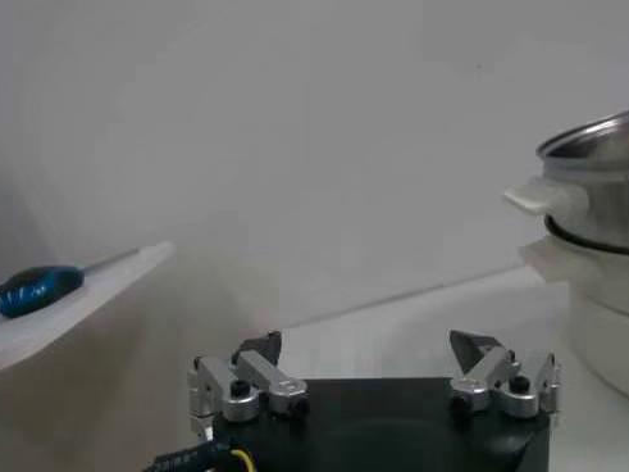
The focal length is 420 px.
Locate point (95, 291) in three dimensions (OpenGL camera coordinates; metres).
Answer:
(-0.225, -0.058, -0.449)

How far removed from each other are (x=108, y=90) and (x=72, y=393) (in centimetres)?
53.9

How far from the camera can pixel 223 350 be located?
747 millimetres

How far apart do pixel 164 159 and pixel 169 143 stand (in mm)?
27

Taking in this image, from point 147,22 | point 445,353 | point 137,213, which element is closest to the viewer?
point 445,353

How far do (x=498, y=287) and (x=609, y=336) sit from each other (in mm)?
288

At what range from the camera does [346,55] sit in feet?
2.009

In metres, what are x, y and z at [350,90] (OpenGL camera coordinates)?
(0.054, 0.215, -0.623)

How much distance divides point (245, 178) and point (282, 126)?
10.0 centimetres

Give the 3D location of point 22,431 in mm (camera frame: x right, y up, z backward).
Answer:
(-547, -367, -823)

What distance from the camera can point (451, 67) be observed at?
1.975ft

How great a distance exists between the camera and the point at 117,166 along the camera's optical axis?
68.1cm

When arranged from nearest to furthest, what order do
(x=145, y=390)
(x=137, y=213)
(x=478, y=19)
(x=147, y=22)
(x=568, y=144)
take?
(x=568, y=144) < (x=478, y=19) < (x=147, y=22) < (x=137, y=213) < (x=145, y=390)

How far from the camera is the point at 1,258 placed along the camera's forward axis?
0.736 meters

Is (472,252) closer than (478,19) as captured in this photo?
No

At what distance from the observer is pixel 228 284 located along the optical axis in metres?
0.714

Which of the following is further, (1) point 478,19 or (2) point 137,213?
(2) point 137,213

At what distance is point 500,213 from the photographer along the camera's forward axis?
2.126 ft

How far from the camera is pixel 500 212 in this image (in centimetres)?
64.7

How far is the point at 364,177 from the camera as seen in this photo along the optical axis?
0.652 metres

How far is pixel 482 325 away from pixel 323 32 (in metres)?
0.464

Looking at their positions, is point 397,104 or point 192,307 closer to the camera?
point 397,104

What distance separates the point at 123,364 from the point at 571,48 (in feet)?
2.916
